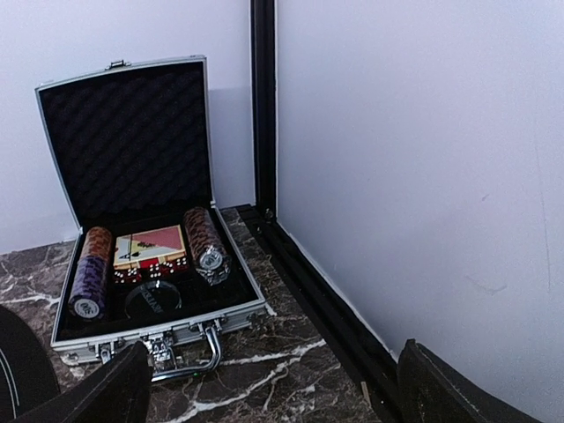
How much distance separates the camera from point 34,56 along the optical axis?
0.933 ft

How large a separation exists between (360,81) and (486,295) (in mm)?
200

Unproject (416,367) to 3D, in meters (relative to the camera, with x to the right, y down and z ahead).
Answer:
(0.047, 0.051, 0.082)

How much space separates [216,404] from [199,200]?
26.7cm

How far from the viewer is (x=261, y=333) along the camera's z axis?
0.880 feet

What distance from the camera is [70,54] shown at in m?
0.307

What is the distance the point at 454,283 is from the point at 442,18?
185 millimetres

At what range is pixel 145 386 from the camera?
8.9 centimetres

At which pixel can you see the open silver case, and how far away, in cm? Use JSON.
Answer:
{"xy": [133, 176], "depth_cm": 35.2}

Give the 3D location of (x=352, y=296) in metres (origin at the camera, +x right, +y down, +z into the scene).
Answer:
(0.086, 0.093, 0.317)

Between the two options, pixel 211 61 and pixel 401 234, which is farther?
pixel 211 61

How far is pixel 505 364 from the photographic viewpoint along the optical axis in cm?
14.7

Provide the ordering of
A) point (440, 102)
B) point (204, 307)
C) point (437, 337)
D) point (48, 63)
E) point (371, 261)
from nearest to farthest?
1. point (440, 102)
2. point (437, 337)
3. point (204, 307)
4. point (371, 261)
5. point (48, 63)

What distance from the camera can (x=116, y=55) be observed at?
0.333 metres

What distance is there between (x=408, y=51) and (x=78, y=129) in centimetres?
34.4

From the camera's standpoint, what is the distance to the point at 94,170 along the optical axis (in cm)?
32.6

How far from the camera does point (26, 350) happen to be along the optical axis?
21.6 centimetres

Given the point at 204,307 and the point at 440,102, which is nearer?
the point at 440,102
